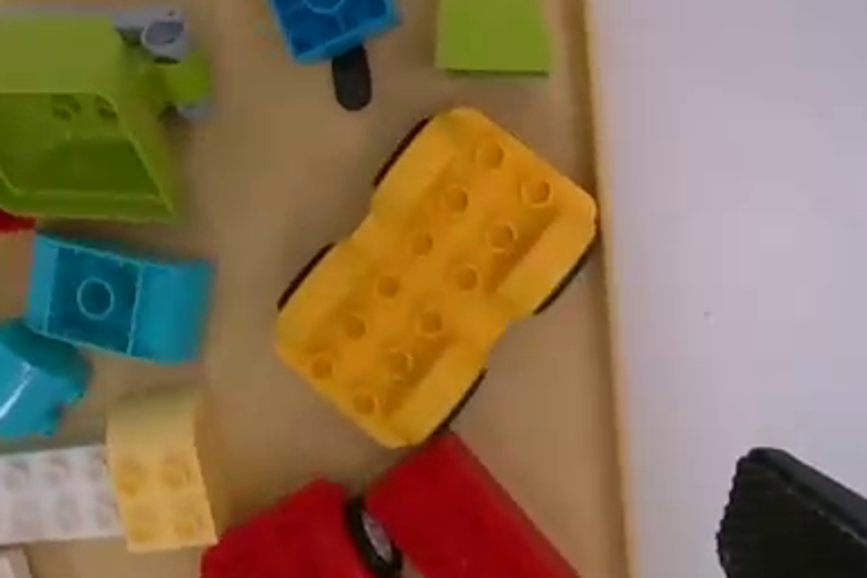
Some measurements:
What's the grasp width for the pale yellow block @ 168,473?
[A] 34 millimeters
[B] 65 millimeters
A
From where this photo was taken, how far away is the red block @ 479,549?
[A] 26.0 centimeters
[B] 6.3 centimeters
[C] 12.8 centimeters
A
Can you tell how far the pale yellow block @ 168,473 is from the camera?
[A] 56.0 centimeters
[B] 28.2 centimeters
B
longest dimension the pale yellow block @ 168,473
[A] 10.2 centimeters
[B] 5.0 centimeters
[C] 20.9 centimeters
B
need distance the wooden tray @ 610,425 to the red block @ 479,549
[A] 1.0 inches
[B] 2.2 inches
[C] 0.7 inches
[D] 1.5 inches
B
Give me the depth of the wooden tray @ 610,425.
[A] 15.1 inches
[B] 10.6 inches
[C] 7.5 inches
B
